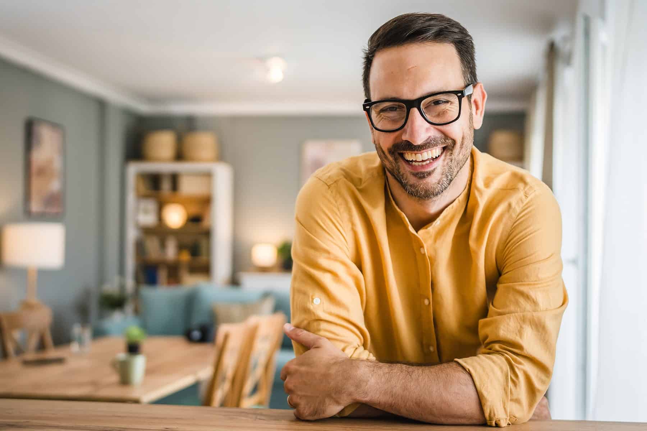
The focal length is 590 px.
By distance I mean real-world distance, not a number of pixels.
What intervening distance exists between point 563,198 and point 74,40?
384 cm

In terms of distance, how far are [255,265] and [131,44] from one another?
2.99 m

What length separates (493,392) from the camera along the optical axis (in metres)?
1.03

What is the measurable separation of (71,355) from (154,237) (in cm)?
373

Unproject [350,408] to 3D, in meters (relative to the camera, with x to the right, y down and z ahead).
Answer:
(0.05, 0.34, 1.05)

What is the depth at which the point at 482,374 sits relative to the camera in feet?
3.46

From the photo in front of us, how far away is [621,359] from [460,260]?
62cm

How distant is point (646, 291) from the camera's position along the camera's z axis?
148 centimetres

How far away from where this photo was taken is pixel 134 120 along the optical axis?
23.4 feet

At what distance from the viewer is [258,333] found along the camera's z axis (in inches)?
117

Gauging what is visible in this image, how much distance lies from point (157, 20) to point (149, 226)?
10.3ft

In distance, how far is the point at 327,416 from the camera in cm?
103

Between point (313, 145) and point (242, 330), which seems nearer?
point (242, 330)

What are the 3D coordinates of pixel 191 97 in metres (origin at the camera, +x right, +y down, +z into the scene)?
(-1.52, -1.35, 6.77)

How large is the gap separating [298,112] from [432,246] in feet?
19.4

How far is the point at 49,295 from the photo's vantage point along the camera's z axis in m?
5.39

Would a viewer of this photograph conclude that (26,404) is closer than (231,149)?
Yes

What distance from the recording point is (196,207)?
7031mm

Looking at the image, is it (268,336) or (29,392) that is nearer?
(29,392)

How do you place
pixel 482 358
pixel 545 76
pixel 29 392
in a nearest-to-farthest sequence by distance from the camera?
pixel 482 358 < pixel 29 392 < pixel 545 76

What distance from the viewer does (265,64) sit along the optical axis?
5117mm

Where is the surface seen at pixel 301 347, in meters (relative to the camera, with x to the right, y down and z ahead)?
(-0.04, 0.26, 1.16)

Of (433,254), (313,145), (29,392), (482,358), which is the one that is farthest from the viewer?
(313,145)
